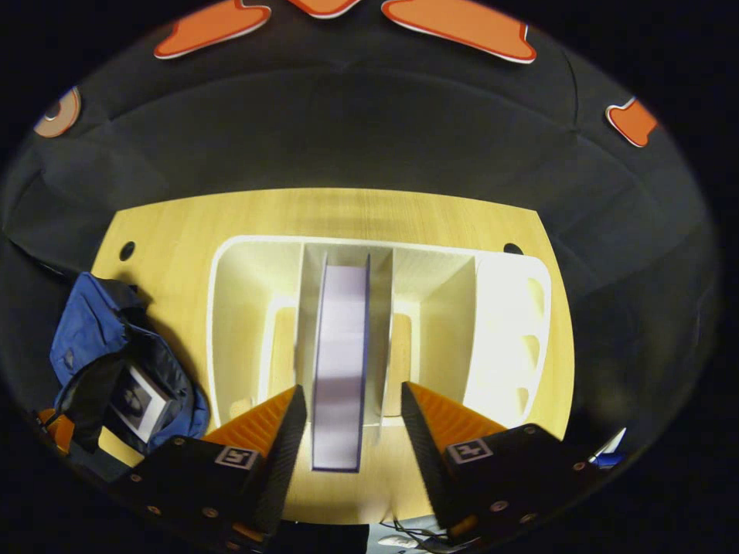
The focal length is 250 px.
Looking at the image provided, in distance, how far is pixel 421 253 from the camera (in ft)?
0.728

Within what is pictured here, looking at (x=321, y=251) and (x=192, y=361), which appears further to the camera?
(x=192, y=361)

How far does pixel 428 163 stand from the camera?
1.117 feet

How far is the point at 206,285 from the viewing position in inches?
13.73

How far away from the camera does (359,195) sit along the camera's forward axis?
44.2cm

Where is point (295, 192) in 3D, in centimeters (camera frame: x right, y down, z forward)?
(-13.9, -18.8, 43.3)

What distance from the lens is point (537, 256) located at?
1.473ft

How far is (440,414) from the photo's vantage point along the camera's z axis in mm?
102

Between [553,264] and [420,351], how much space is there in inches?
15.88

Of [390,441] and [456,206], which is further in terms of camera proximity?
[456,206]

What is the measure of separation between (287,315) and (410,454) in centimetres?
32.0

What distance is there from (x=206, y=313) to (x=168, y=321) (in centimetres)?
8.6

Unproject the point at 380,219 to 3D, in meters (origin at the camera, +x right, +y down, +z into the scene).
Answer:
(0.021, -0.116, 0.428)

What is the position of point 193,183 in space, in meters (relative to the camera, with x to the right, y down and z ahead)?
(-0.341, -0.217, 0.359)

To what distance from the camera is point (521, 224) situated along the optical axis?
472mm

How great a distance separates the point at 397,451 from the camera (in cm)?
28.4

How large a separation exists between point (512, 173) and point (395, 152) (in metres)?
0.210

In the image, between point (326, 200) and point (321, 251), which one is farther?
point (326, 200)

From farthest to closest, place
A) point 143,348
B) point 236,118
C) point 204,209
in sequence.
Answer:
point 204,209, point 143,348, point 236,118

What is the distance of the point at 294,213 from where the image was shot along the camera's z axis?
416 mm

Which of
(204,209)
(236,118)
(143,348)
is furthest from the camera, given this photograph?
(204,209)

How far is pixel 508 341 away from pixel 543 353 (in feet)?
0.177

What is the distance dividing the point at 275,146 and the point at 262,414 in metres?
0.364
